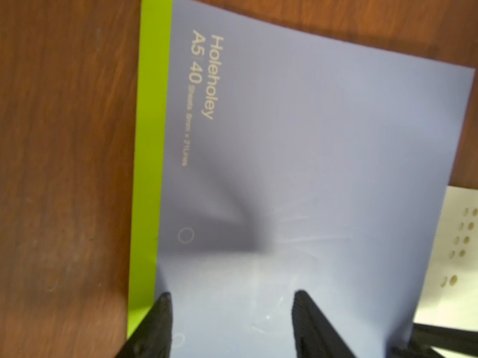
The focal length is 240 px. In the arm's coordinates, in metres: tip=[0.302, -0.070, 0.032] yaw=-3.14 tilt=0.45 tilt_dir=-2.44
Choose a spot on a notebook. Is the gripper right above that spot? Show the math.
Notebook: at (307, 128)
Spot straight below the gripper: (224, 272)
Error right in the picture ≈ 0.039 m
Error up in the picture ≈ 0.060 m
Picture right, in the arm's axes = (cos(yaw), sin(yaw)) = (cos(-3.14), sin(-3.14)) = (-1.000, -0.002)
Picture up, in the arm's axes = (-sin(yaw), cos(yaw)) = (0.002, -1.000)
Move = error right * picture right + error up * picture up = 0.039 * (-1.000, -0.002) + 0.060 * (0.002, -1.000) = (-0.039, -0.060) m
Target = tip + move = (0.302, -0.070) + (-0.039, -0.060) = (0.263, -0.130) m
Distance to move = sqrt((-0.039)^2 + (-0.060)^2) = 0.072 m
Lined up (within 0.02 m)? 0.072 >= 0.02, so no
